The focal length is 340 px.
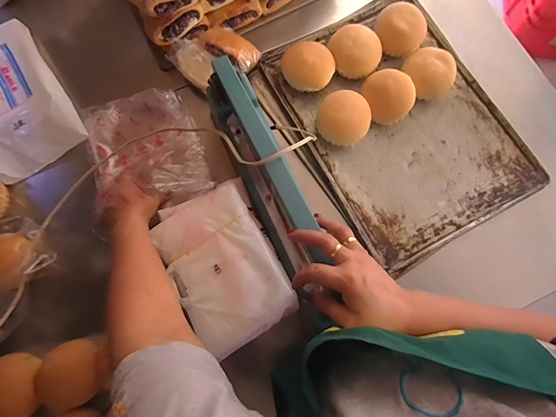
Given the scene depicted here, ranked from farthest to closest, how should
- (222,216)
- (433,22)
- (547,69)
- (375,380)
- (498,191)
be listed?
(547,69), (433,22), (498,191), (222,216), (375,380)

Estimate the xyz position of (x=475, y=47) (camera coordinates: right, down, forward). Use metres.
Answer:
(0.380, -0.310, 0.656)

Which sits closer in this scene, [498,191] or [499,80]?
[498,191]

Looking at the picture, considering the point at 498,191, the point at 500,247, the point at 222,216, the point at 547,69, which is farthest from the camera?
the point at 547,69

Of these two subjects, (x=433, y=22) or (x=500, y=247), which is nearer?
(x=433, y=22)

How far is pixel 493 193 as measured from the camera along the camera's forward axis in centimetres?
57.8

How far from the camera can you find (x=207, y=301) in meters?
0.463

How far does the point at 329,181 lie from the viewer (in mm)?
583

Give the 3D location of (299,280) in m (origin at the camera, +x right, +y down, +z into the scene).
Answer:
(0.023, 0.079, 0.372)

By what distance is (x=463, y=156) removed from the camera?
1.966ft

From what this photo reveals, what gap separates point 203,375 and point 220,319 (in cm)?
18.8

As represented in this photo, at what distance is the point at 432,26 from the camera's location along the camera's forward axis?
644 millimetres

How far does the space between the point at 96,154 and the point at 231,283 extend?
35.1 cm

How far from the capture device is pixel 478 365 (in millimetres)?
251

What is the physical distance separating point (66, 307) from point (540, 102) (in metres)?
0.986

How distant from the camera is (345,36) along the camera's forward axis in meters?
0.590

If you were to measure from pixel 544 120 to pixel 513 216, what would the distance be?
21.7cm

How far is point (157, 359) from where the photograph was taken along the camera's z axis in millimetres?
278

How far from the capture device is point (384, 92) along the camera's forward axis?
56.5 centimetres

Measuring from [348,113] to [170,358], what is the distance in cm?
44.0

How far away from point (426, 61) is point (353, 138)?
0.179 metres

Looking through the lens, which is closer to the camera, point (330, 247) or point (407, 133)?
point (330, 247)

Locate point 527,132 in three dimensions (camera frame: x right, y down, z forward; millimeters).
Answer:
(481, -146, 655)
